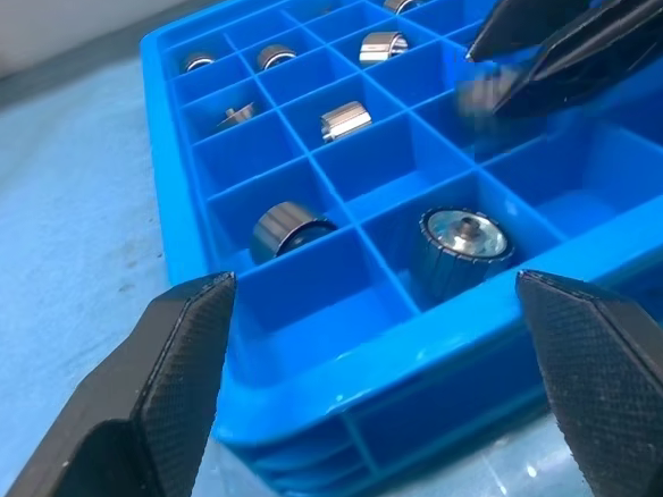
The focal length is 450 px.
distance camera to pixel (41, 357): 22.3 centimeters
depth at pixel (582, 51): 14.1 centimeters
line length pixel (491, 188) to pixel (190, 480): 13.7 centimeters
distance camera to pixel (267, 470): 11.0 centimeters
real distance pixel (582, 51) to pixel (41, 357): 27.1 centimeters
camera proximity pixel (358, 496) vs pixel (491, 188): pixel (358, 496)
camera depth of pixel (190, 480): 7.2 centimeters
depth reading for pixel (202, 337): 8.0 centimeters
